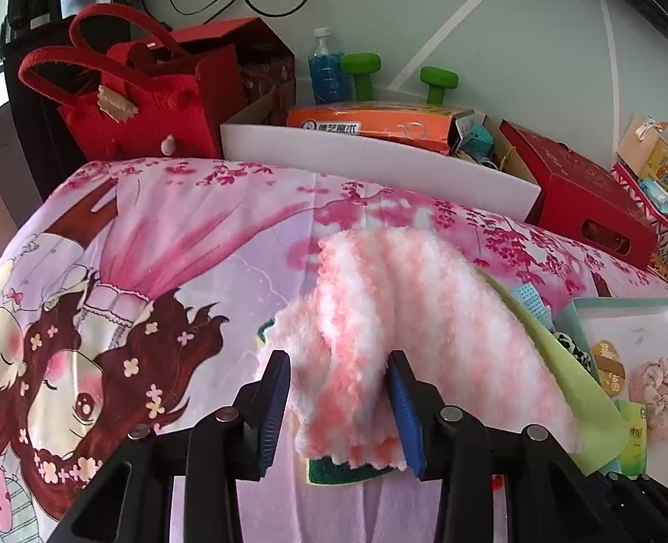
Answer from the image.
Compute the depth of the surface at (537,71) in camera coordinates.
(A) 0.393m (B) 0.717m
(A)
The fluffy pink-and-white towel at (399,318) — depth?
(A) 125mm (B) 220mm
(A)
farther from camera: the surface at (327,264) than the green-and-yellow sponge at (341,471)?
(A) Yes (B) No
(A)
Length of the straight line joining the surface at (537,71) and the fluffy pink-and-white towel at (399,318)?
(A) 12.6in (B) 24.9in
(B)
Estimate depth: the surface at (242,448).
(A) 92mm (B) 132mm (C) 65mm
(C)
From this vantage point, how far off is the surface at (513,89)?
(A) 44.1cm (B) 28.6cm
(A)
